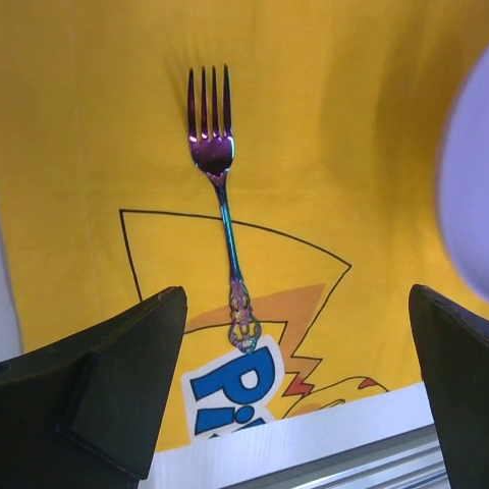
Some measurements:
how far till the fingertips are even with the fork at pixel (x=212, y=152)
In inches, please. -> 4.5 in.
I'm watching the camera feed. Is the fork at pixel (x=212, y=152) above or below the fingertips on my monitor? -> Above.
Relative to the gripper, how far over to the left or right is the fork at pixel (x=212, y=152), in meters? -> Left by 0.051 m.
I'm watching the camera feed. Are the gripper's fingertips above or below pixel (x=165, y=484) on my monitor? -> Above.
